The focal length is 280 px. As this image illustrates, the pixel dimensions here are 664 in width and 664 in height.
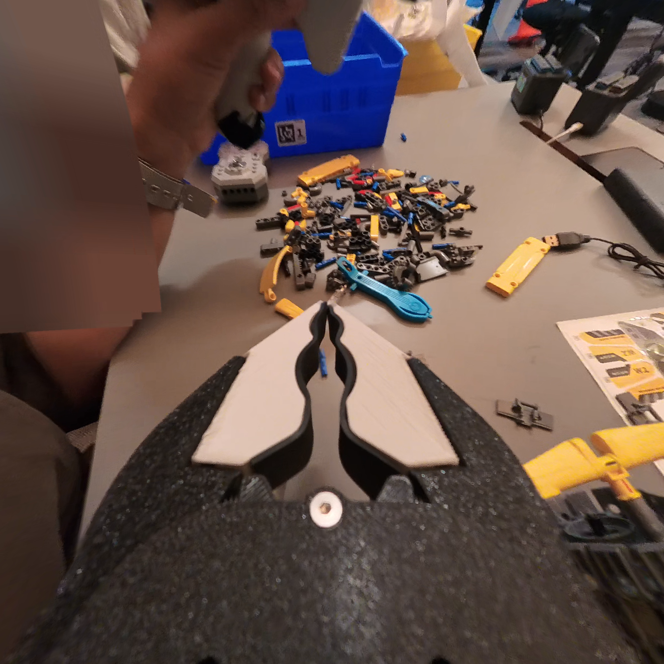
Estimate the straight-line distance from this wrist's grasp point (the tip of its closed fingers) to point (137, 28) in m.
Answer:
0.826

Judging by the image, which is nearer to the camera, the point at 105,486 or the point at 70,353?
the point at 105,486

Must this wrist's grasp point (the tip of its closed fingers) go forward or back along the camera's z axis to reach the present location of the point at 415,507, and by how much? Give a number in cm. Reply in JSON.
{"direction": "back", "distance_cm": 10.1}

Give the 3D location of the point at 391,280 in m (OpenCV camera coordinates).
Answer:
(0.055, -0.048, 0.261)

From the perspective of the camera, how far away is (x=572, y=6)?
180.1 centimetres

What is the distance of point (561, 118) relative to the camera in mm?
456

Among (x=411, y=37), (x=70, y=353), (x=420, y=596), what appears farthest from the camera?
(x=411, y=37)

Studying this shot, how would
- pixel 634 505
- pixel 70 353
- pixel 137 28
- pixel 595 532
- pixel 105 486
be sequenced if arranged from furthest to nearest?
1. pixel 137 28
2. pixel 70 353
3. pixel 105 486
4. pixel 595 532
5. pixel 634 505

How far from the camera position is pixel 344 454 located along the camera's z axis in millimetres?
80

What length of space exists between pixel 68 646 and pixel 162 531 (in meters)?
0.016

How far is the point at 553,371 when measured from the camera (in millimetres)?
223

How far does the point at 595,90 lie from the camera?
0.391m

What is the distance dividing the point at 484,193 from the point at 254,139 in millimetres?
283

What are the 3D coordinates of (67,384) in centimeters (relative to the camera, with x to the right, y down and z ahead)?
(-21.4, 4.3, 22.6)

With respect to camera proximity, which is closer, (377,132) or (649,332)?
(649,332)

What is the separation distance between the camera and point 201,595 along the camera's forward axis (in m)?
0.042

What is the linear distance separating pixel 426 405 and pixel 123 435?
22.4cm

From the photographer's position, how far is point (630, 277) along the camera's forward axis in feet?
0.897

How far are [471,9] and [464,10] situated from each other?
0.045ft

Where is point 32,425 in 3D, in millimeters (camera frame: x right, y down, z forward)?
(-204, 64, 189)

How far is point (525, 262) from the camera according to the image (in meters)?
0.276

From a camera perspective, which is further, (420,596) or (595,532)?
(595,532)

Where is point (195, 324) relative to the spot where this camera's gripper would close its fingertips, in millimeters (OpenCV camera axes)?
(-124, 8, 101)

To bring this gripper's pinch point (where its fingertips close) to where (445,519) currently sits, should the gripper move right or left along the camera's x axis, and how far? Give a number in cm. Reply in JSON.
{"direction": "right", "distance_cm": 2.1}

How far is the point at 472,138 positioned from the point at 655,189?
0.760 ft

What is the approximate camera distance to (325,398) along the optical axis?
8.46 inches

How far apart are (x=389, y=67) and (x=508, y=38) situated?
4237 mm
